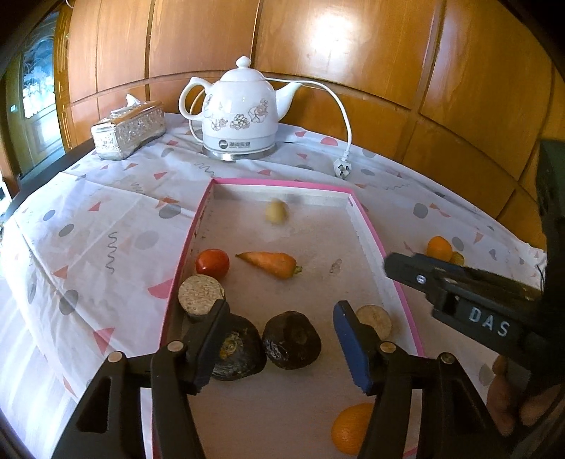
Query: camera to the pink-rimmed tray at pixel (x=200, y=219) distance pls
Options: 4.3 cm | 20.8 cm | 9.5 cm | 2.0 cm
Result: 20.8 cm
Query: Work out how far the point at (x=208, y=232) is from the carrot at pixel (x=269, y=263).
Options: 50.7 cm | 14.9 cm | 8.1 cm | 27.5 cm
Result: 8.1 cm
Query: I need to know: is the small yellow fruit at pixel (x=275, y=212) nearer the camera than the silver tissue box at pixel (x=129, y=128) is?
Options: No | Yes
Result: Yes
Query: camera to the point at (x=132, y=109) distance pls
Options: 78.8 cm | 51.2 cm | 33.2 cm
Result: 33.2 cm
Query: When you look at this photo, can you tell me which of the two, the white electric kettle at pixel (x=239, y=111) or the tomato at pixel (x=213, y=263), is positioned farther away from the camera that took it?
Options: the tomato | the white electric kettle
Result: the white electric kettle
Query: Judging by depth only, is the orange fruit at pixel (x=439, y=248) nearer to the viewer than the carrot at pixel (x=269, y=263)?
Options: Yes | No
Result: No
